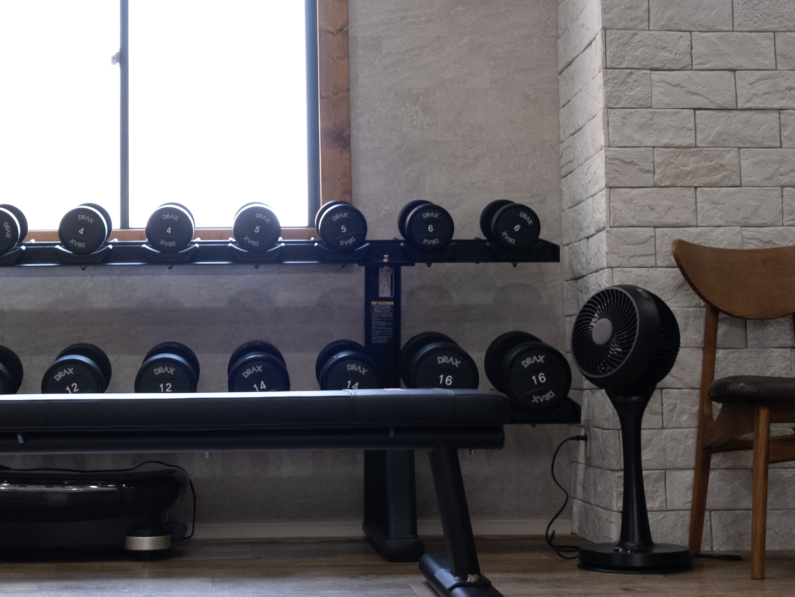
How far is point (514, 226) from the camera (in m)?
3.85
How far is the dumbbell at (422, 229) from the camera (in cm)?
391.1
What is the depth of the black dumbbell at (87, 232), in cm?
387.7
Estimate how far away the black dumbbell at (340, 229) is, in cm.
365.0
